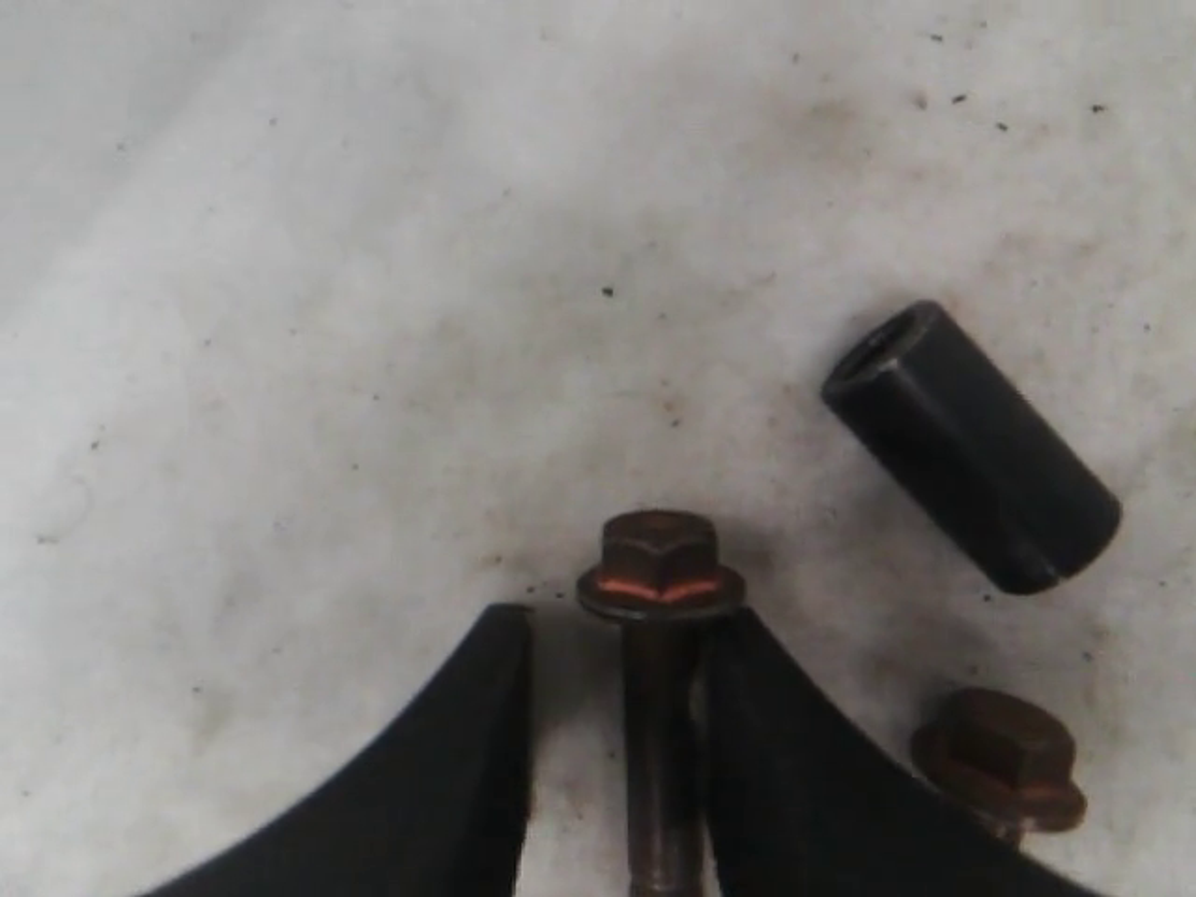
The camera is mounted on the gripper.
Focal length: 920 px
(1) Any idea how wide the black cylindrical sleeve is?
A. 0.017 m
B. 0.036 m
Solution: A. 0.017 m
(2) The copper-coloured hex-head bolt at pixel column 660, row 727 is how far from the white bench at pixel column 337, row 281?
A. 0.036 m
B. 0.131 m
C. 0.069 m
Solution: C. 0.069 m
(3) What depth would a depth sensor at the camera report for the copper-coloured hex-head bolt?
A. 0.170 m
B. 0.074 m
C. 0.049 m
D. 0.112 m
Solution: D. 0.112 m
